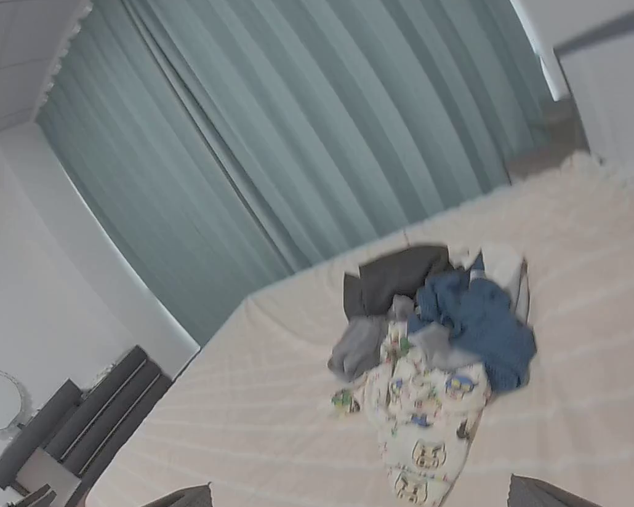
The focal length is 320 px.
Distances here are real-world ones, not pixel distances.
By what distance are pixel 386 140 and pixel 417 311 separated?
1.20 metres

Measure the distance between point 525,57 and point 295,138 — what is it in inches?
47.53

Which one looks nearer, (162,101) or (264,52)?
(264,52)

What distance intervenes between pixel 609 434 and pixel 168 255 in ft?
9.41

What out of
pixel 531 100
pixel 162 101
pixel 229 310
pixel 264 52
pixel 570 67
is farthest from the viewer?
pixel 229 310

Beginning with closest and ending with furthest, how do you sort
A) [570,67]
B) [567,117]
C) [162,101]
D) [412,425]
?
[412,425] < [570,67] < [567,117] < [162,101]

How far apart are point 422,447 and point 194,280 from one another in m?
2.54

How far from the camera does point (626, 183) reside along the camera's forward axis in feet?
1.69

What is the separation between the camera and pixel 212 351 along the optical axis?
1499 mm

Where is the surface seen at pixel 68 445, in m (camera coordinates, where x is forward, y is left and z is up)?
(1.816, 1.987, -1.330)

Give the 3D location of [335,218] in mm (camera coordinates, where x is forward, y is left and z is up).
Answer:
(1857, -103, 201)

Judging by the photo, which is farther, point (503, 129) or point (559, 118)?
point (503, 129)

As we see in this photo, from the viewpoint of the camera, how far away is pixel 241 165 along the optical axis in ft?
6.43

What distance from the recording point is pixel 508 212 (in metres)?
0.75

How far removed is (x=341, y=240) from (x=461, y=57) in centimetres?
115.4

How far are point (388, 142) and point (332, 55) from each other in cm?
51.5

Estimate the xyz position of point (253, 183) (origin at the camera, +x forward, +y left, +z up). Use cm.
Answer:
(197.4, 38.8, 43.4)

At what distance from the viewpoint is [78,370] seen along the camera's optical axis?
2.37 m

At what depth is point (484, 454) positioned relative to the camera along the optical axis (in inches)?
12.40

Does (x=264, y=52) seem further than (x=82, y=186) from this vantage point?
No

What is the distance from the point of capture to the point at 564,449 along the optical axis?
0.821 feet

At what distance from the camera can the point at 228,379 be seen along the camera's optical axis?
105.8 cm

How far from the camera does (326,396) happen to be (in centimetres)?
63.7
